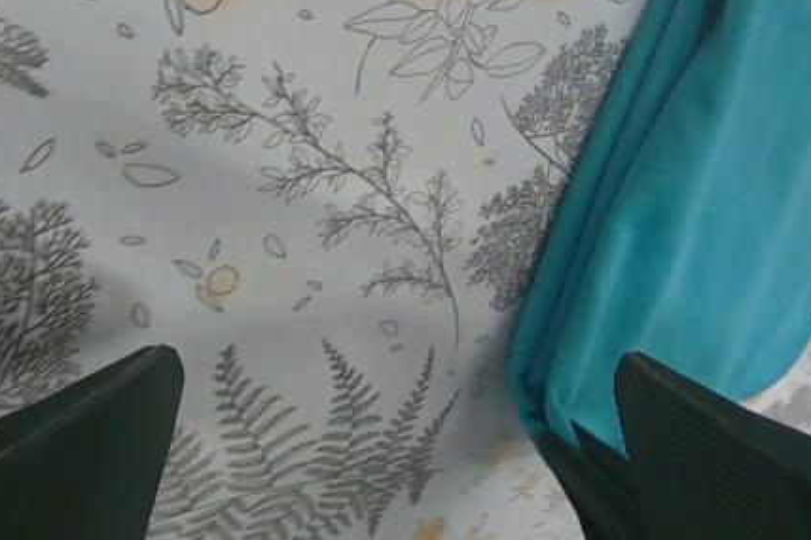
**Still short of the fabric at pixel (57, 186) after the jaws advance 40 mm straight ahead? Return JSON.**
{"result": false}

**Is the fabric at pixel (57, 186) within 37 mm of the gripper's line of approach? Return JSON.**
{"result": false}

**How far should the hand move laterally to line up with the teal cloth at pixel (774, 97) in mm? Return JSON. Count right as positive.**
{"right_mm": 115}

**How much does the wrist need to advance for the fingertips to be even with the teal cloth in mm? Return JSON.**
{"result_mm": 104}

